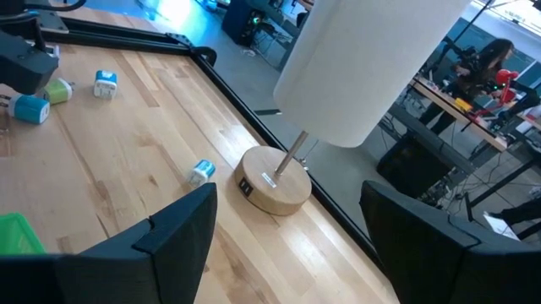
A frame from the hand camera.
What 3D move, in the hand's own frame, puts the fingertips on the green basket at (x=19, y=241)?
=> Left 0.229 m / down 0.104 m / forward 0.100 m
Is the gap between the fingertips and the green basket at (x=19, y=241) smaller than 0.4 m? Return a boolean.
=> True
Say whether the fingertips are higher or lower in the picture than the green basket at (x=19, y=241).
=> Higher
